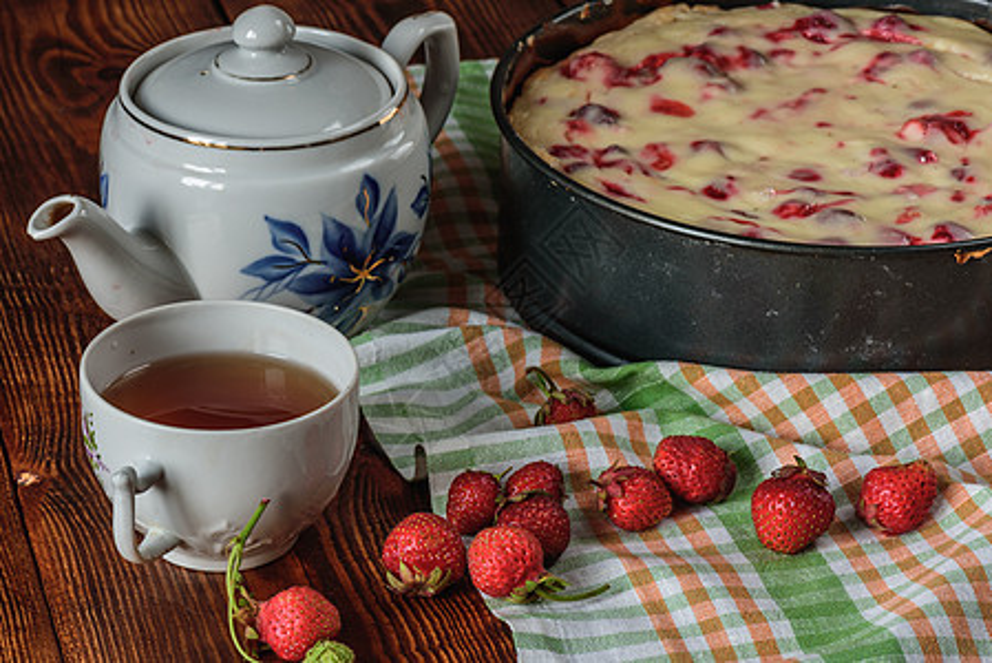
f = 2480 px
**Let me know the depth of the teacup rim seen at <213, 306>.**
89.0 centimetres

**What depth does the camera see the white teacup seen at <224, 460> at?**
82.7 centimetres

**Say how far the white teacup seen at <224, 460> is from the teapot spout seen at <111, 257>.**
14.4 centimetres

